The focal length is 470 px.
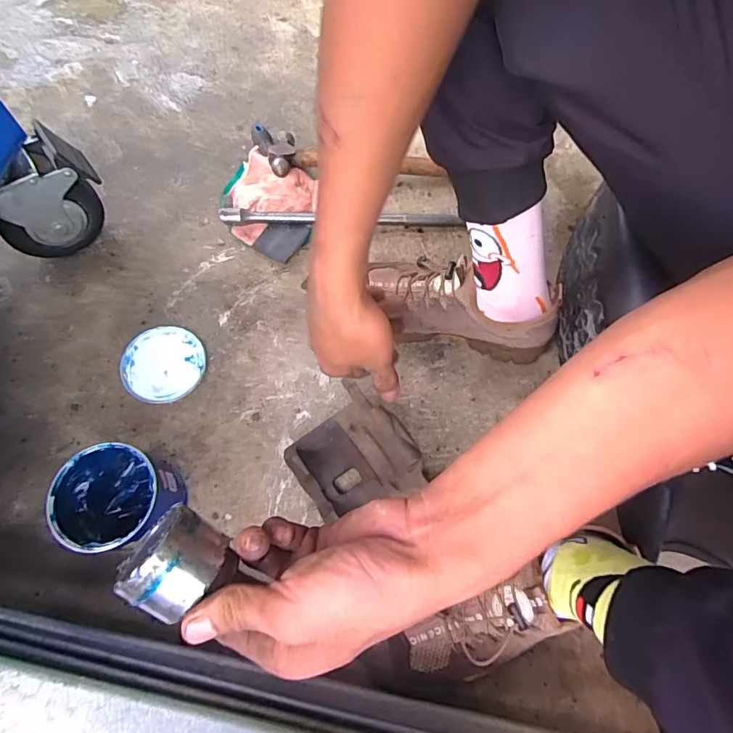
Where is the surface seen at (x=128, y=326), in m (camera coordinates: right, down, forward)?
(-0.312, -0.053, 0.618)

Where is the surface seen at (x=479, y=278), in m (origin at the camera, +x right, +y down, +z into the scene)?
(0.125, -0.097, 0.519)

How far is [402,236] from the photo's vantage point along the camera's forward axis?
68.4 cm

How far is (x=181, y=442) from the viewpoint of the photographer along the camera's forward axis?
22.22 inches

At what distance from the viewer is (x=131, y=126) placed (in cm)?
74.4

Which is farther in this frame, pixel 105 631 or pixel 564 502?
pixel 105 631

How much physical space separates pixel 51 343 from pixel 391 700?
0.571m

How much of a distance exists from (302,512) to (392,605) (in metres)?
0.330

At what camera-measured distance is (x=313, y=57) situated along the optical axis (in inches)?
32.47

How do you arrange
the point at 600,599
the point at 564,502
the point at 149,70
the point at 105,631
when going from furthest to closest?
the point at 149,70 > the point at 105,631 > the point at 600,599 > the point at 564,502

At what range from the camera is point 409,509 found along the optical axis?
254 millimetres

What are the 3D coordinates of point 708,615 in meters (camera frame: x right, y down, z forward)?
(0.175, 0.127, 0.241)

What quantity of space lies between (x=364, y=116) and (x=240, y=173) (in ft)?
1.671

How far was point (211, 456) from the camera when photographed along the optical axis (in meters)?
0.560

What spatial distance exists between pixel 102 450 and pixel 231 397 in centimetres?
15.7

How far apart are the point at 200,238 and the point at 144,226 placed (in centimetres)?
8.6

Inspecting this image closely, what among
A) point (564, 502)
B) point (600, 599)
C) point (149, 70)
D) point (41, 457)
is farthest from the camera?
point (149, 70)

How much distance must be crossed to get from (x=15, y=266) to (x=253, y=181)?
1.142 feet

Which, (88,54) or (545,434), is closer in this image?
(545,434)

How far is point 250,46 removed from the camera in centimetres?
82.3

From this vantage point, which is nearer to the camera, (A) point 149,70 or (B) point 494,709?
(B) point 494,709

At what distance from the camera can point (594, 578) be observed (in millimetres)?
374

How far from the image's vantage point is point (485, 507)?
0.786 feet
